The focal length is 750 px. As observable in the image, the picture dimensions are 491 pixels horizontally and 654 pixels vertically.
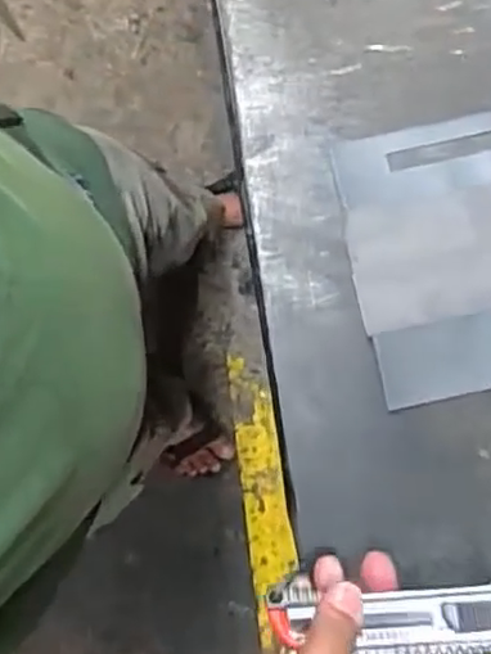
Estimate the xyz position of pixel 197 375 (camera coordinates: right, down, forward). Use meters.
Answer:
(-0.078, 0.077, 1.275)

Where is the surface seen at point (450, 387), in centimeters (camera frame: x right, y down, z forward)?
(12.9, 3.7, 47.0)

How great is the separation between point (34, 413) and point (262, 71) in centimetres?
29.8

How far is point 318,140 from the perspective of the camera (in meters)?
0.489

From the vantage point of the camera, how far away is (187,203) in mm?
875

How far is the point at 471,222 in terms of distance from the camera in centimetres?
47.5

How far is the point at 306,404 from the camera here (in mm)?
478

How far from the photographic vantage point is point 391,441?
46.8 centimetres

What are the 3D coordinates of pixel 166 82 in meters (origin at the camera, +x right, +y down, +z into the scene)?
(-0.153, -0.475, 1.411)

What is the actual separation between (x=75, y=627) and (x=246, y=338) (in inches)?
21.06

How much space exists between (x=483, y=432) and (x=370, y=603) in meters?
0.129

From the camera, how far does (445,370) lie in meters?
0.469

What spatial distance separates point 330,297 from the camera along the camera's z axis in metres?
0.482

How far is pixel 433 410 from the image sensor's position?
0.470 meters

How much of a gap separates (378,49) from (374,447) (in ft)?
0.868

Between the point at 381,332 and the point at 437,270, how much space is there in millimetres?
54

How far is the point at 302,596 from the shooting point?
42.0 centimetres

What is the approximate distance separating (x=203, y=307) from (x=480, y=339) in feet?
3.079
